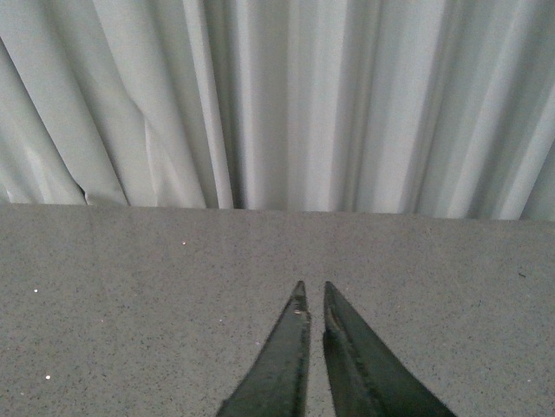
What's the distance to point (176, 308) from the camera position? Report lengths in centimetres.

Approximately 45.5 centimetres.

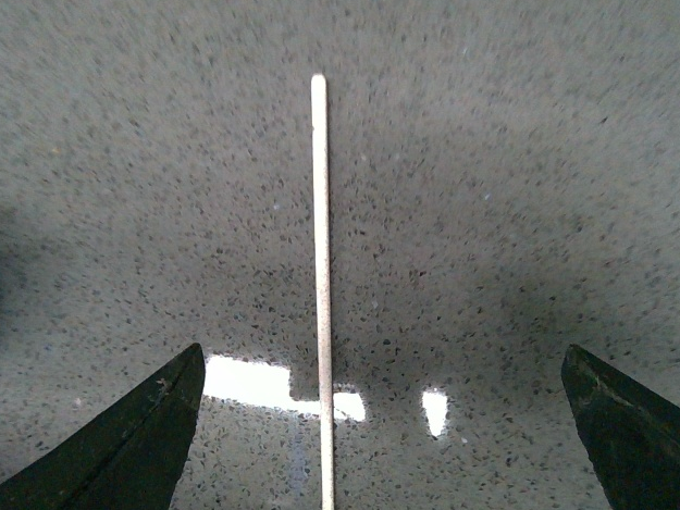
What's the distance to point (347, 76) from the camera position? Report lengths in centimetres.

Approximately 21.4 centimetres.

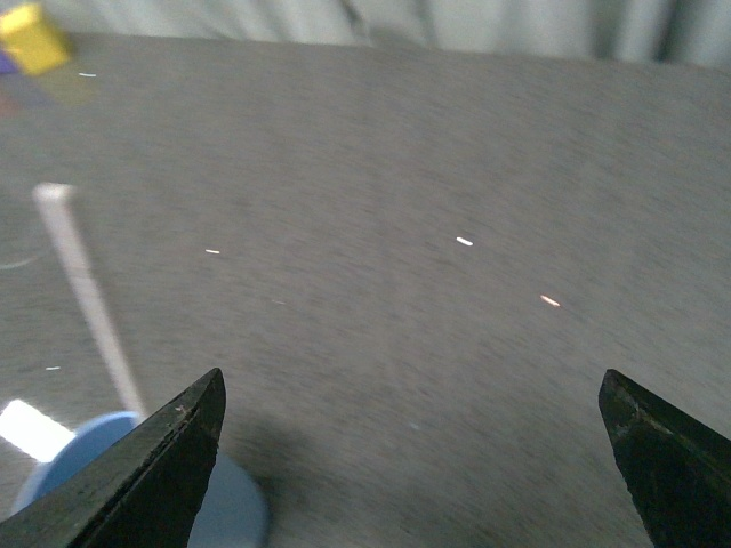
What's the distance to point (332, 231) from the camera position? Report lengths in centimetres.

Approximately 37.9 centimetres.

